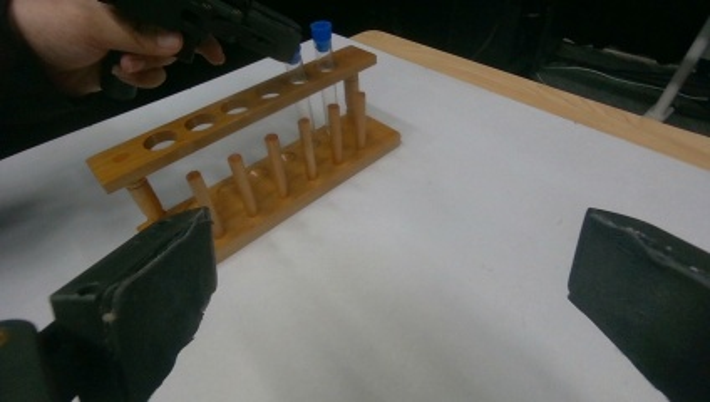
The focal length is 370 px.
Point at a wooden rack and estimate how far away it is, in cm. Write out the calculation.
Pixel: (272, 188)
Opposite edges: (226, 97), (280, 222)
Apparent size = sqrt((280 - 226)^2 + (222 - 97)^2) = 136 px
Real size ≈ 10.5 cm
Depth = focal length * real size / apparent size = 370 * 10.5 / 136 = 28.6 cm
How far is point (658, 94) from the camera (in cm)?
153.8
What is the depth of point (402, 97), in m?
0.439
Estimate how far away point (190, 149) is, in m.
0.246
